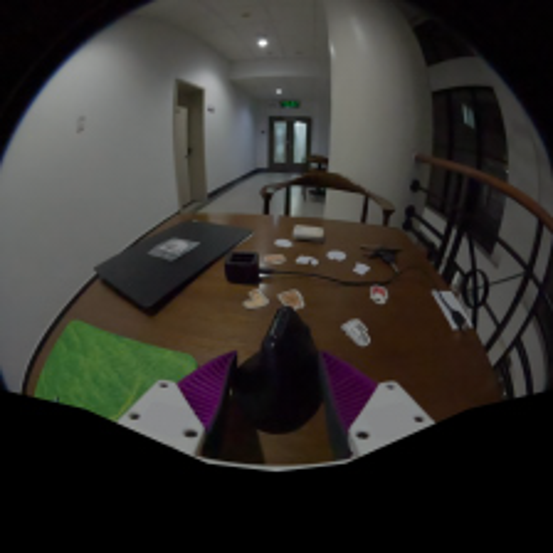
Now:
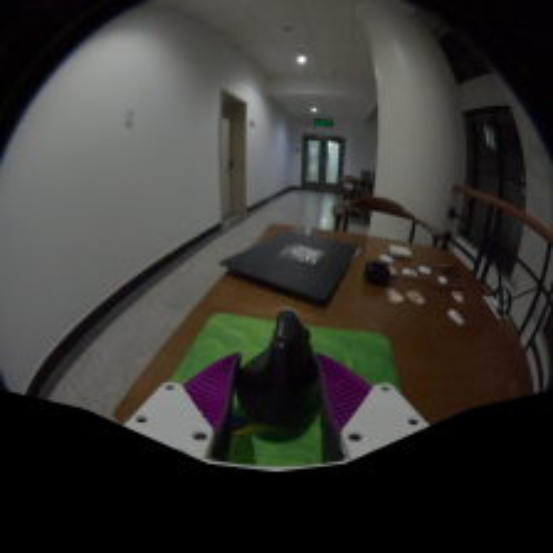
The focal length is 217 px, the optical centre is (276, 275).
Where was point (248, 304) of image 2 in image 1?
[96, 311]
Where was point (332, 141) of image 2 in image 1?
[299, 122]
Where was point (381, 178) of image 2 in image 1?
[334, 156]
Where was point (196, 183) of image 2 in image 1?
[149, 175]
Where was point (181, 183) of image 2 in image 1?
[134, 178]
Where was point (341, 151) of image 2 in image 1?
[309, 131]
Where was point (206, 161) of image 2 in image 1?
[159, 152]
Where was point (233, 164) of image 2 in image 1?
[191, 151]
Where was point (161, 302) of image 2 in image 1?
hidden
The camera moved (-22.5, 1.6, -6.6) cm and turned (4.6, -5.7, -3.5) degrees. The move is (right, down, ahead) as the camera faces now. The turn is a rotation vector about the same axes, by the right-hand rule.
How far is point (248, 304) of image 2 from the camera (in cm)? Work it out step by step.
In image 1: (96, 311)
Lens distortion: too large to triangulate
Estimated depth ~ 34.1 cm
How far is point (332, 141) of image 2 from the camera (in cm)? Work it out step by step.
In image 1: (299, 122)
Lens distortion: too large to triangulate
Estimated depth ~ 531.7 cm
